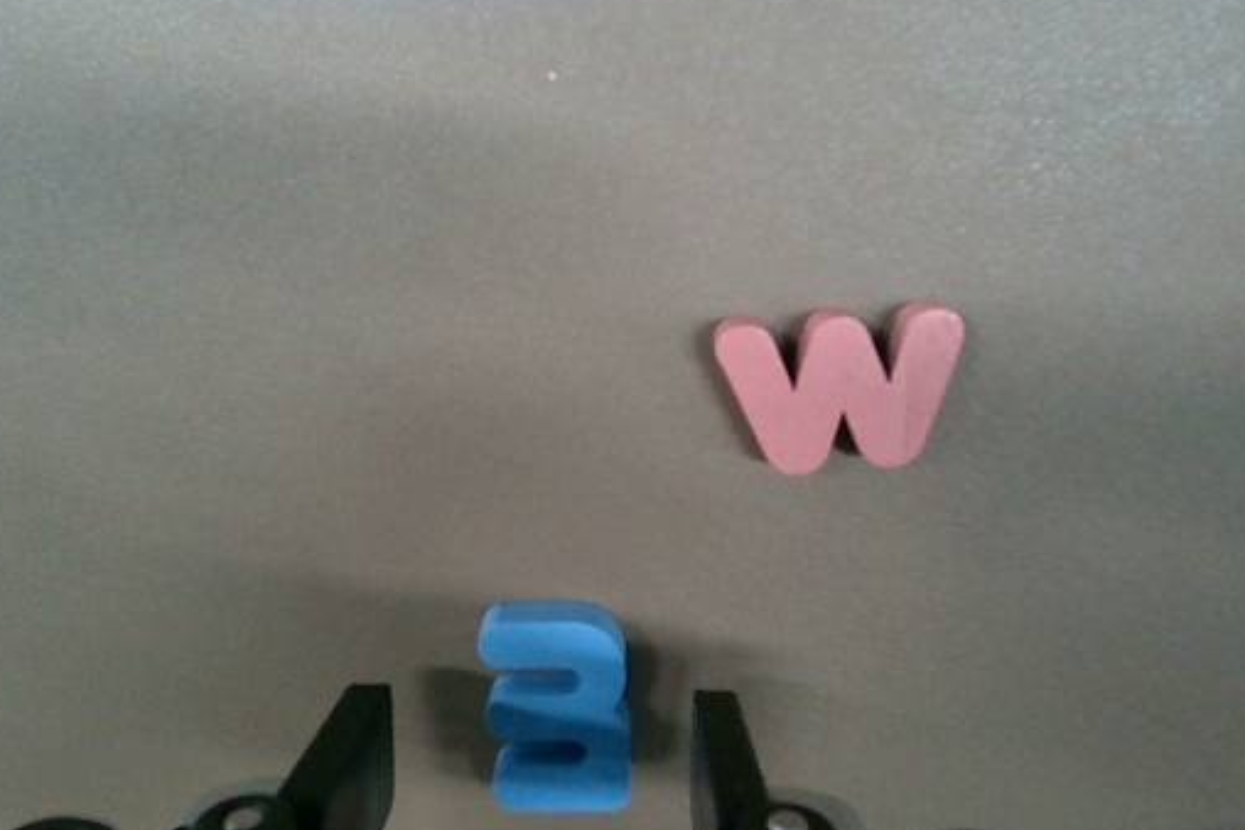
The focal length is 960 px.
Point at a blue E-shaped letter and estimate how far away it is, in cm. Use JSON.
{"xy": [556, 705], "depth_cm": 15.4}
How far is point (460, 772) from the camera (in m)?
0.168
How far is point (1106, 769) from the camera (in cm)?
16.3
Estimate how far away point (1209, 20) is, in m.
0.130
